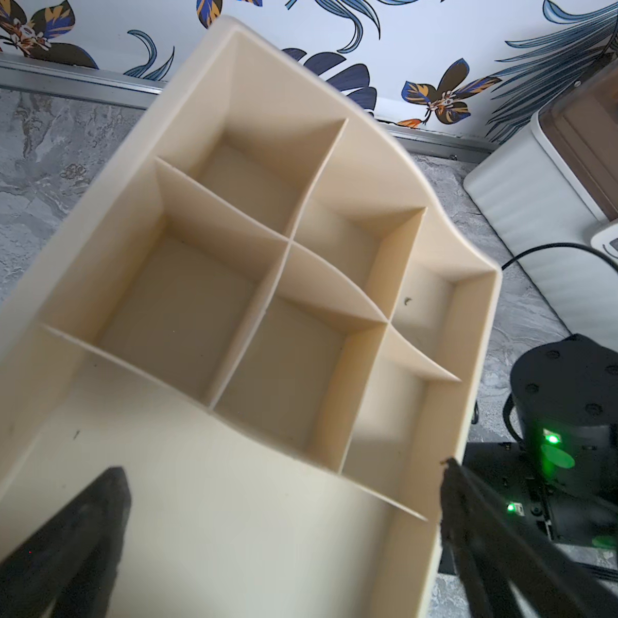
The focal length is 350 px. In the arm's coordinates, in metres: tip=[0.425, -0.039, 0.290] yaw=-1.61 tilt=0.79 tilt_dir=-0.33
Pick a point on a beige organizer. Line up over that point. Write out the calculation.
Beige organizer: at (228, 507)
Where the gripper would land: (254, 459)
Offset right in the image ~ -0.009 m
Offset up in the image ~ -0.016 m
Image right, in the arm's axes = (cos(yaw), sin(yaw)) = (cos(-1.61), sin(-1.61)) = (-0.039, -0.999)
Image up, in the arm's axes = (-sin(yaw), cos(yaw)) = (0.999, -0.039)
Move = offset right * image right + offset up * image up = -0.009 * (-0.039, -0.999) + (-0.016) * (0.999, -0.039) = (-0.016, 0.010) m
Goal = tip + move = (0.425, -0.039) + (-0.016, 0.010) = (0.409, -0.029) m
Distance to move = sqrt((-0.016)**2 + 0.010**2) = 0.019 m
Lined up already (within 0.02 m)? 0.019 < 0.02, so yes
